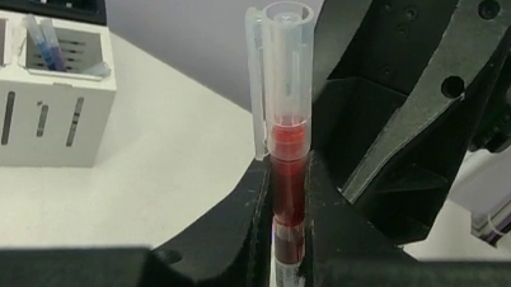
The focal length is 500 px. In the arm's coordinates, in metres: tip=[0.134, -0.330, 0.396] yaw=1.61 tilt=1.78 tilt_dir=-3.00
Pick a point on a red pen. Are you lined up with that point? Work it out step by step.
Red pen: pixel (289, 213)
Where the gripper would land if it went straight down: below the image
Error right in the image ≈ 0.002 m
Error up in the image ≈ -0.008 m (as if seen from straight overhead; perspective puts the point's pixel above the landing spot)
Image right, in the arm's axes = (cos(yaw), sin(yaw)) = (cos(1.61), sin(1.61)) = (-0.039, 0.999)
Image up, in the arm's axes = (-sin(yaw), cos(yaw)) = (-0.999, -0.039)
Move = error right · image right + error up · image up = 0.002 · (-0.039, 0.999) + (-0.008) · (-0.999, -0.039) = (0.008, 0.002) m
Goal = tip + move = (0.134, -0.330) + (0.008, 0.002) = (0.142, -0.328) m
Length of the move = √(0.008² + 0.002²) = 0.008 m
Lined up (within 0.02 m)? 0.008 < 0.02, so yes
